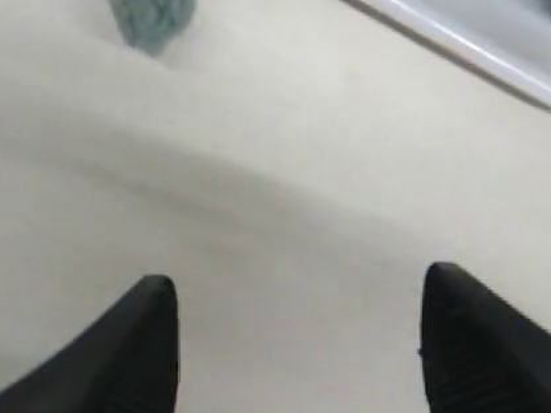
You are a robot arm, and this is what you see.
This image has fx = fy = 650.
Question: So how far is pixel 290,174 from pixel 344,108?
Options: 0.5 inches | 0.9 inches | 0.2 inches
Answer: 0.9 inches

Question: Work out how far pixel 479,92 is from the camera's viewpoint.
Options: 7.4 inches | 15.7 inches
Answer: 7.4 inches

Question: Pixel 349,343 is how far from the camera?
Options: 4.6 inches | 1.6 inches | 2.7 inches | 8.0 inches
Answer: 8.0 inches

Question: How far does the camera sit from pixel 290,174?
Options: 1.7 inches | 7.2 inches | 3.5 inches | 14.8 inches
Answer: 7.2 inches

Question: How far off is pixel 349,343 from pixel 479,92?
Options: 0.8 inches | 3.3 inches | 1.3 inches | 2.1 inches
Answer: 3.3 inches

